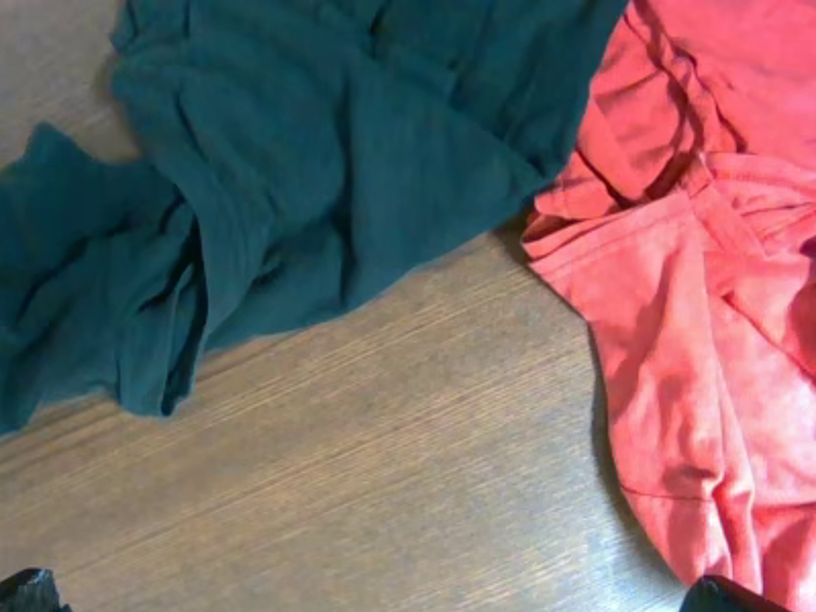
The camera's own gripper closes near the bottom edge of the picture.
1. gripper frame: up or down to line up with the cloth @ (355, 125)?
Up
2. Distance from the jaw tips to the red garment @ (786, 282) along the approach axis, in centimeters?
25.6cm
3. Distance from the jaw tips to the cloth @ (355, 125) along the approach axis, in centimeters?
33.2cm
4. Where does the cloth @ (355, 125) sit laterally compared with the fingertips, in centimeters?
Left by 1.0cm
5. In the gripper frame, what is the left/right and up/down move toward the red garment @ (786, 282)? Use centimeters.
Right by 21.3cm, then down by 3.0cm
